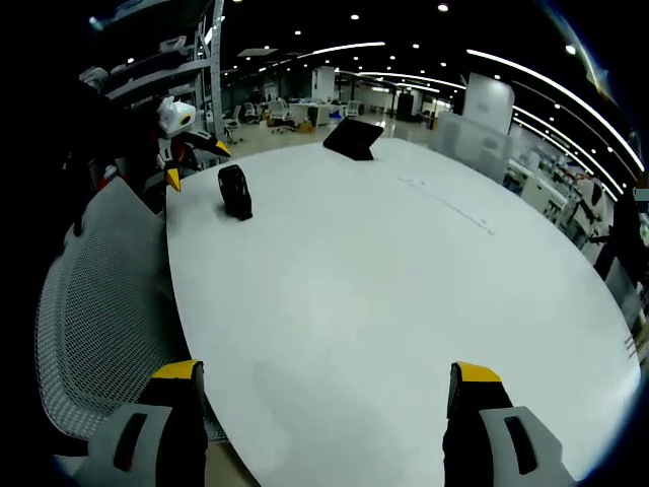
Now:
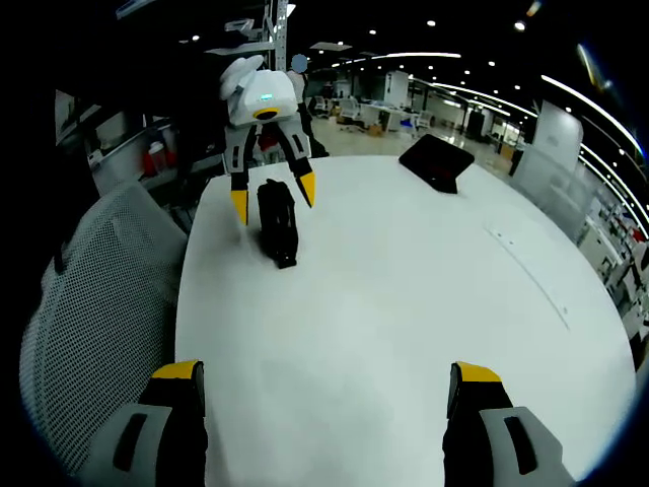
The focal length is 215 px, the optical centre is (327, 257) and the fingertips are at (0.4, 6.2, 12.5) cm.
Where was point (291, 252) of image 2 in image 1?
[247, 210]
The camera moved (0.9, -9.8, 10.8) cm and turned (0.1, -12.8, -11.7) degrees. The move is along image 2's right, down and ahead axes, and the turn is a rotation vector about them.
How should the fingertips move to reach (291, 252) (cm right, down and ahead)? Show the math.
Same point in image 1: (247, 210)
Lens distortion: too large to triangulate
Depth ≈ 27.4 cm
Right of the camera = (x - centre x) · depth / focal length = (291 - 327) · 27.4 / 215 = -4.6 cm
Down from the camera = (y - centre y) · depth / focal length = (252 - 257) · 27.4 / 215 = -0.6 cm
Offset = (right, down, depth) - fingertips = (-4.6, -0.6, 27.4) - (0.4, 6.2, 12.5) = (-5.0, -6.8, 14.9) cm
Between the fingers? no
